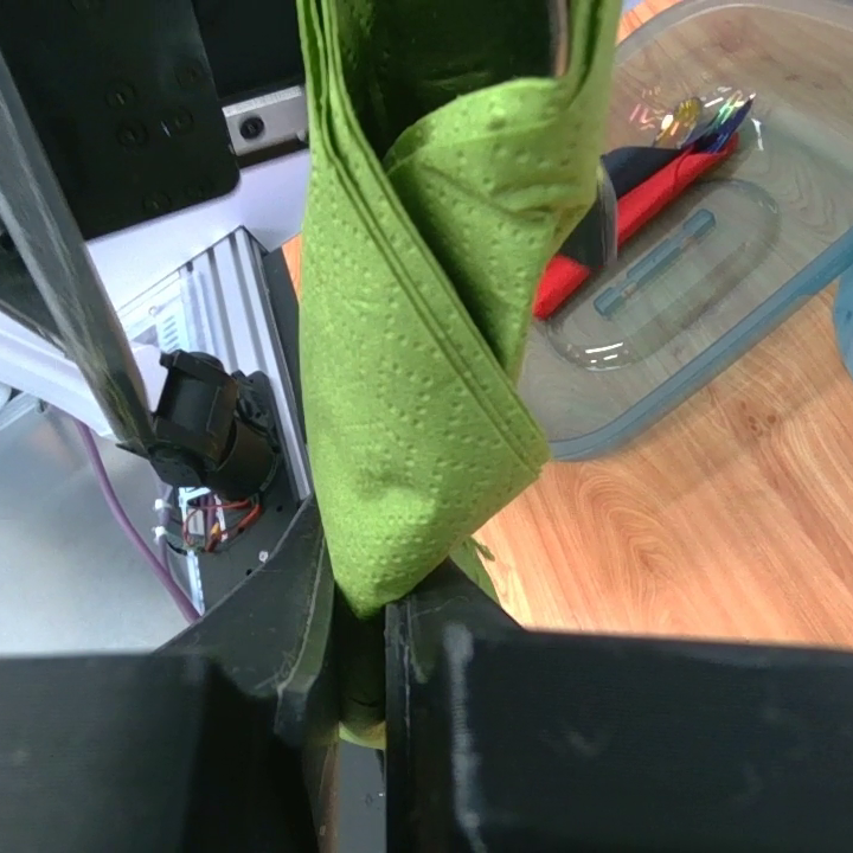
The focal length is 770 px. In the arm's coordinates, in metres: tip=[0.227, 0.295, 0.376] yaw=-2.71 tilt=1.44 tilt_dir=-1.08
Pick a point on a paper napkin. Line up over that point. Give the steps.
Paper napkin: pixel (404, 354)
Spot straight below the gripper: (665, 754)
Gap right in the image ~ 0.038 m (measured in the arm's xy plane; from this camera angle, the point appears left of the landing spot)
Gap up in the image ~ -0.014 m (measured in the arm's xy plane; from this camera angle, the point appears above the landing spot)
Image right, in the arm's axes = (cos(yaw), sin(yaw)) = (cos(-2.71), sin(-2.71)) = (-0.908, -0.418)
Image up, in the arm's axes = (-sin(yaw), cos(yaw)) = (0.418, -0.908)
Move = gap right * image right + gap up * image up = 0.038 * (-0.908, -0.418) + (-0.014) * (0.418, -0.908) = (-0.040, -0.003) m
New position = tip + move = (0.227, 0.295) + (-0.040, -0.003) = (0.187, 0.292) m
Length of the move = sqrt((-0.040)**2 + (-0.003)**2) = 0.040 m
Lined up before the move (within 0.02 m)? 0.040 >= 0.02, so no
